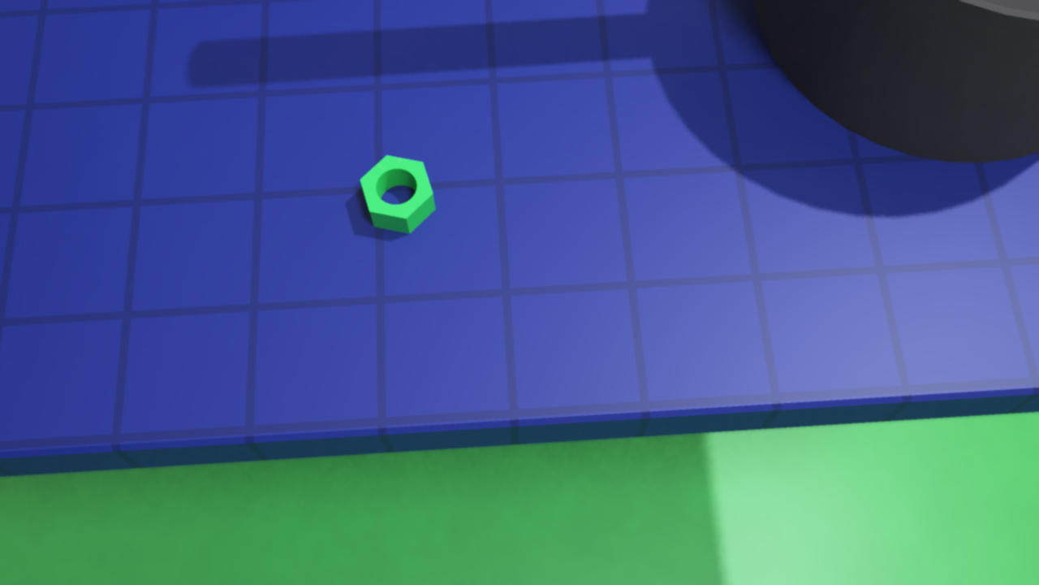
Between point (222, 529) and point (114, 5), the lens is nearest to point (114, 5).
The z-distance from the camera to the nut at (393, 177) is 0.430 m.
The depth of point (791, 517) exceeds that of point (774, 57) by 0.626 m.
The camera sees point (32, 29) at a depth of 0.469 m.
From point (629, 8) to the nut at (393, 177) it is 0.133 m.
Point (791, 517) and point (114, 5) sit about 0.841 m from each other.
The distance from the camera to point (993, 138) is 0.420 m.
